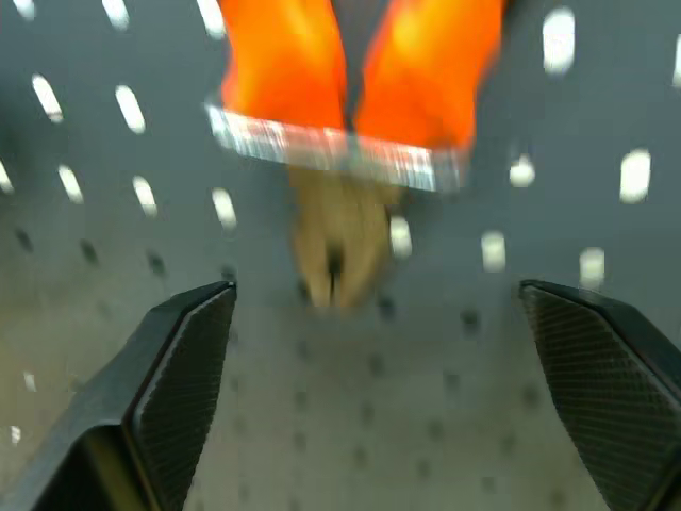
How far into the scene is pixel (x=512, y=174), counting from the camera? (in metres) Tell me briefly. Roughly 0.095 m from the viewpoint.
Quick check: how far is pixel (x=512, y=174) from pixel (x=338, y=198)? (in metres) Tell me briefly. Around 0.040 m.
As seen in the photo, which lies farther from the camera: pixel (x=38, y=268) or pixel (x=57, y=97)? Tell me briefly. The more distant is pixel (x=38, y=268).
How far does the camera sit from pixel (x=338, y=198)? (in metres) Tell me briefly. It's roughly 0.095 m from the lens.
How far away from the viewer does pixel (x=367, y=218) sit? (in metres) Tell me briefly. Estimated at 0.096 m.
Of pixel (x=90, y=144) and pixel (x=581, y=94), which sits deeper in the scene? Tell me briefly. I think pixel (x=90, y=144).
How far is it from pixel (x=38, y=268) over to pixel (x=57, y=97)? (in metres) Tell me briefly. The distance is about 0.054 m.
